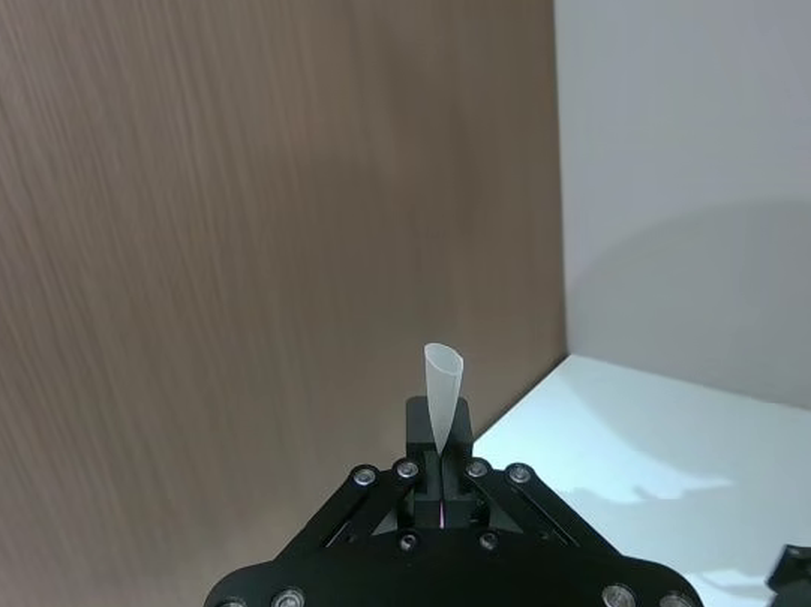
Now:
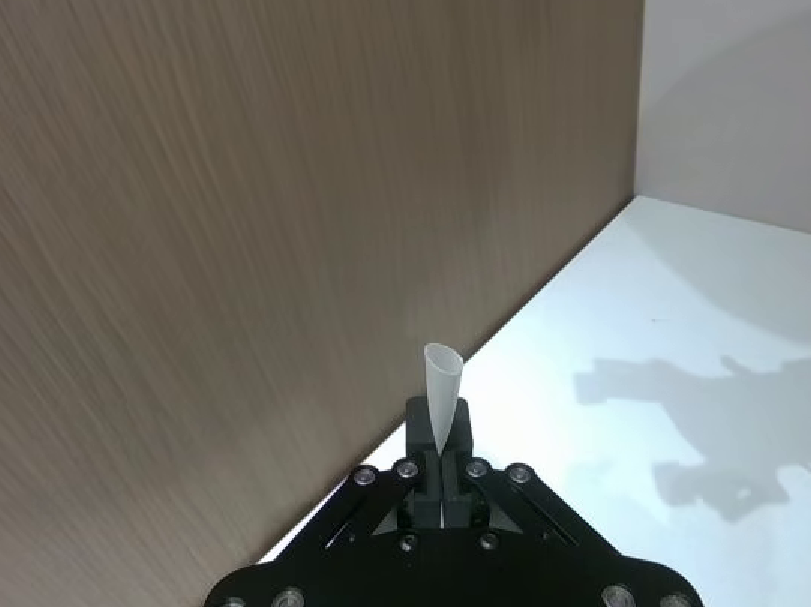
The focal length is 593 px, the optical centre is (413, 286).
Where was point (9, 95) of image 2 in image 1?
[109, 265]
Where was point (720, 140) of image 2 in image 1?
[629, 309]
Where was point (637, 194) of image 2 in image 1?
[570, 353]
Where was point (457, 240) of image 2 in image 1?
[412, 383]
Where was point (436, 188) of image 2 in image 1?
[395, 340]
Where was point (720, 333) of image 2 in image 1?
[634, 467]
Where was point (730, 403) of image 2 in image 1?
[640, 524]
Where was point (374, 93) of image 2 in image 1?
[348, 269]
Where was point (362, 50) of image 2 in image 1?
[340, 239]
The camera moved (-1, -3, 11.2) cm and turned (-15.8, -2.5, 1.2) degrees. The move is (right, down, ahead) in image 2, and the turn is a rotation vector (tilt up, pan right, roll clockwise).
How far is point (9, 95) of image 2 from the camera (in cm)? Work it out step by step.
Match in image 1: (109, 265)
Lens distortion: small
Corrected for the turn = (109, 265) rotated by (15.8, 2.5, -1.2) degrees = (126, 104)
Parallax in x = 126 - 9 = 117 px
Pixels from centre = 126 - 413 = -287 px
Depth = (focal length · move right - pixels from centre · move ahead) / parallax = (593 · (-1) - (-287) · 11.2) / 117 = (-593 - (-3214.4)) / 117 = 2621.4 / 117 = 22.4 cm
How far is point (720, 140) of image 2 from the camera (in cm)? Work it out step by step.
Match in image 1: (629, 309)
Lens distortion: small
Corrected for the turn = (629, 309) rotated by (15.8, 2.5, -1.2) degrees = (664, 137)
Parallax in x = 664 - 720 = -56 px
Pixels from centre = 664 - 413 = 251 px
Depth = (focal length · move right - pixels from centre · move ahead) / parallax = (593 · (-1) - 251 · 11.2) / (-56) = (-593 - 2811.2) / (-56) = -3404.2 / (-56) = 60.8 cm
